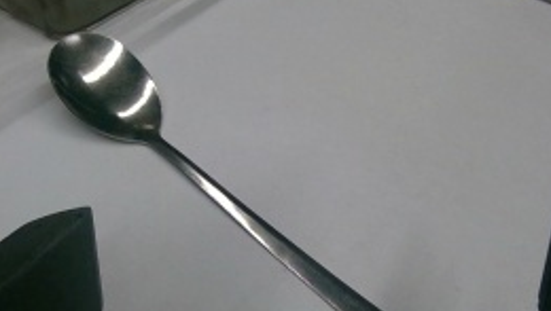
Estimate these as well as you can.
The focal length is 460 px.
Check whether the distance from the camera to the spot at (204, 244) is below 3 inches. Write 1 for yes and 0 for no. 0
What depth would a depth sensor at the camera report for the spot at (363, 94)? Roughly 8.4 inches
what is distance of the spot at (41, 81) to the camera Roughly 7.7 inches
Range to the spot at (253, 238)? Roughly 6.1 inches
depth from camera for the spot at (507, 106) Roughly 8.6 inches
